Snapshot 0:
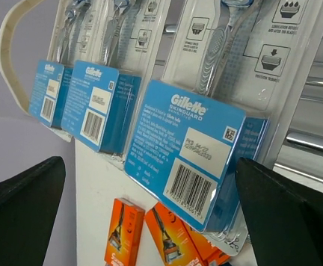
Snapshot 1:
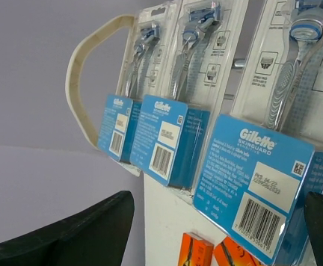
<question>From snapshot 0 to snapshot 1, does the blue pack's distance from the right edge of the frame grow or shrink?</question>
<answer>Shrink.</answer>
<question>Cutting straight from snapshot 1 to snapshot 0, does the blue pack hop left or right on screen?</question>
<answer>Left.</answer>
